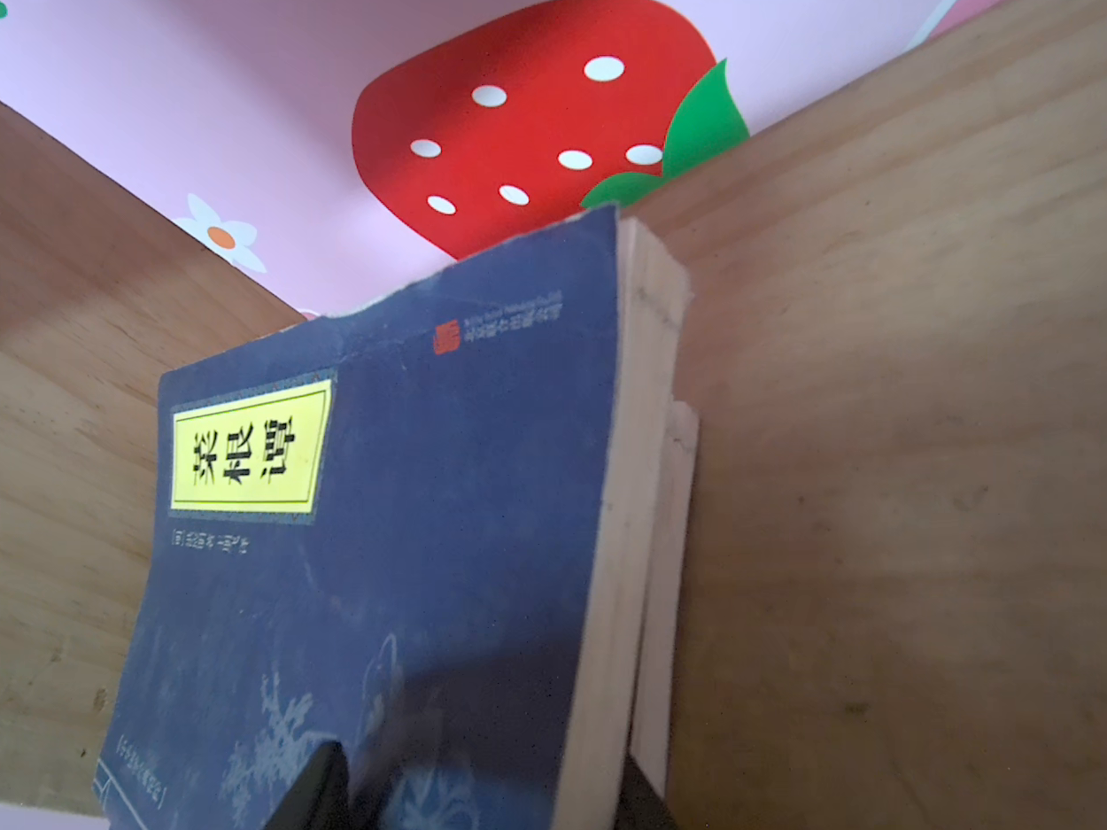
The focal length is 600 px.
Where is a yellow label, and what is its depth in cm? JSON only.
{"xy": [243, 446], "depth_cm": 16.2}
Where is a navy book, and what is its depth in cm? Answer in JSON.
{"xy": [409, 461], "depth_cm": 11.0}
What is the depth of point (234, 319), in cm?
26.8
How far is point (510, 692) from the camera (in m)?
0.082
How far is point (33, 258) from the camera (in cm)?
21.6
